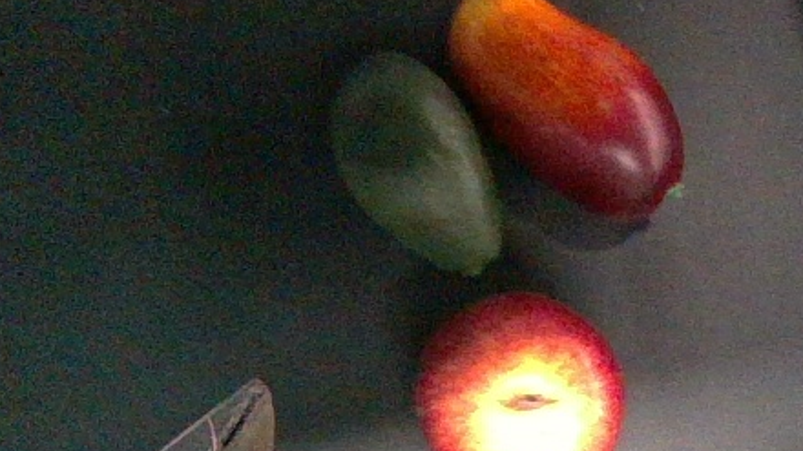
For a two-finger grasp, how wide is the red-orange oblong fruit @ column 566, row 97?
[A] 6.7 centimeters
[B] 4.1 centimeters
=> A
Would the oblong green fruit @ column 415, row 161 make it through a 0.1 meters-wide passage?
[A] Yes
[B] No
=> A
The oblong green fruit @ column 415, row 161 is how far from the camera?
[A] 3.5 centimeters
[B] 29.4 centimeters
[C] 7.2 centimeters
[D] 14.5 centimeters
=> B
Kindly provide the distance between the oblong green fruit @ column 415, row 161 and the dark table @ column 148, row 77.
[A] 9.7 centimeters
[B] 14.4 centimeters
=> B
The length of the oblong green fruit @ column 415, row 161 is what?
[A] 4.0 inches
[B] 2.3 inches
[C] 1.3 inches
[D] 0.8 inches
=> A
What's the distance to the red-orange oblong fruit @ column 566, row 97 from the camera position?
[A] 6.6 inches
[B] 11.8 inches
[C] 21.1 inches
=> B
